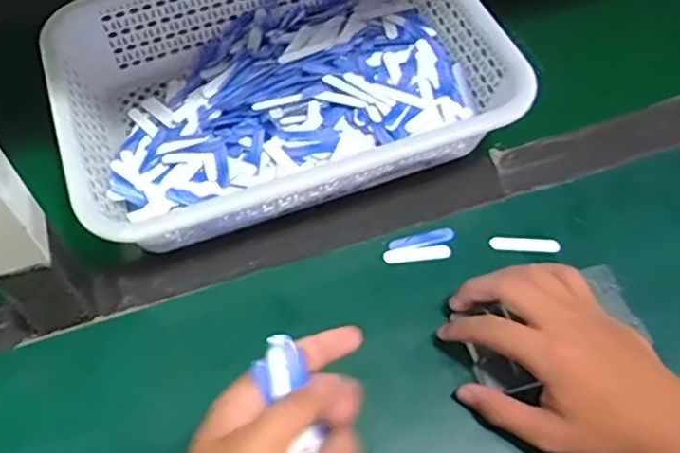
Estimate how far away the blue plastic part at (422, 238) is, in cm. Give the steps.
Edges: (387, 246), (455, 233)
True size ≈ 5.6 cm
Size in pixels = √((455 - 387)² + (246 - 233)²) = 69 px
Focal length ≈ 630 px
Distance = focal length · true size / size in pixels = 630 · 5.6 / 69 = 51.1 cm
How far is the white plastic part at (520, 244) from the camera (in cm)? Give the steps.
Edges: (488, 243), (561, 246)
True size ≈ 5.7 cm
Size in pixels = √((561 - 488)² + (246 - 243)²) = 73 px
Distance = focal length · true size / size in pixels = 630 · 5.7 / 73 = 49.2 cm
